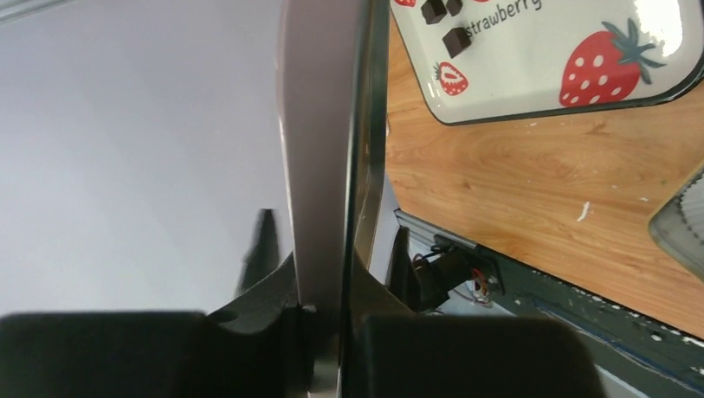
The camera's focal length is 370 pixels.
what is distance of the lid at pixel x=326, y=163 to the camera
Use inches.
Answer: Approximately 2.7 inches.
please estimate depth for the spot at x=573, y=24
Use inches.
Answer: Approximately 12.0 inches.
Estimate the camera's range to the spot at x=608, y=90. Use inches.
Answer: Approximately 11.8 inches.
